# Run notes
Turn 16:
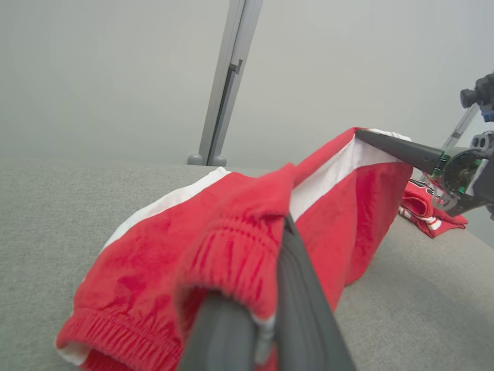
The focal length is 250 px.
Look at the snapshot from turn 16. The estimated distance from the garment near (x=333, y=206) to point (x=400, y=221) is 27.2 centimetres.
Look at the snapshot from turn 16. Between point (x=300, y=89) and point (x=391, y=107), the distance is 39.8 centimetres.
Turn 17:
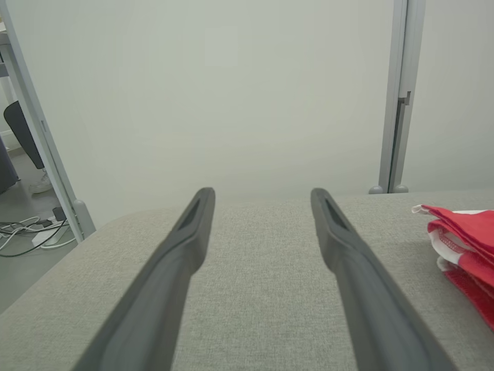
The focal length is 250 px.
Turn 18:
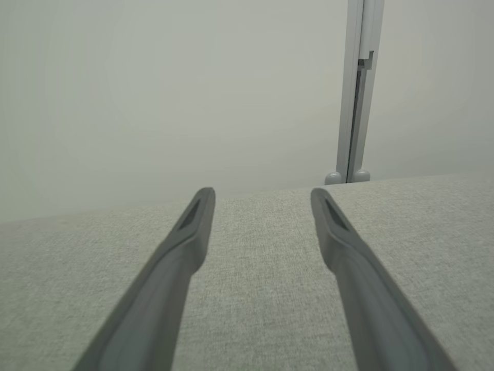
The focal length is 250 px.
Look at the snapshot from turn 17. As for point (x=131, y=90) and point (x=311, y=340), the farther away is point (x=131, y=90).
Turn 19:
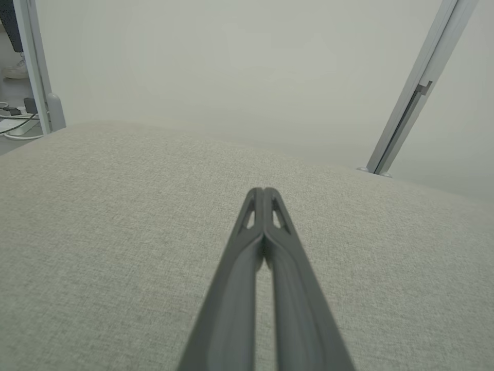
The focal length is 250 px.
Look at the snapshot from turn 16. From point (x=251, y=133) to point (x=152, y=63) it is 30.8 centimetres.
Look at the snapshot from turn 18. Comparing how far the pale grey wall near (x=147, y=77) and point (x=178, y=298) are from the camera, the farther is the pale grey wall near (x=147, y=77).
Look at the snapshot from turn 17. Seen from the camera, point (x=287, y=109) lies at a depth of 68.0 centimetres.
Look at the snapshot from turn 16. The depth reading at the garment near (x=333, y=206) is 21.9 centimetres.
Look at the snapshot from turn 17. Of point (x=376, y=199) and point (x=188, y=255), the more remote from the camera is point (x=376, y=199).
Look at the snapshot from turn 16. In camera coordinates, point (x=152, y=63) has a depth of 55.7 centimetres.
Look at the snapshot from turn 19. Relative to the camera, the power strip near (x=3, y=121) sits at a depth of 113.1 centimetres.
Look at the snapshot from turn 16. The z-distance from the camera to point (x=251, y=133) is 74.3 centimetres.
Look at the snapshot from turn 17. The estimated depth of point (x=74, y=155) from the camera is 85.0 centimetres.
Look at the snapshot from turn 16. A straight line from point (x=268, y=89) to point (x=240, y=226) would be 67.0 centimetres long.
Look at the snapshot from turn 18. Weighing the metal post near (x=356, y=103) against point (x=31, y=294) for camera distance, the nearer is point (x=31, y=294).
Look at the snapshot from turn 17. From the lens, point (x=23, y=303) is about 33.2 centimetres away.
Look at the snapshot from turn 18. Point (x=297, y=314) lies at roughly 15.1 centimetres from the camera.
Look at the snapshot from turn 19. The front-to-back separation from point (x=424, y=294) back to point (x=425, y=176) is 48.8 centimetres.
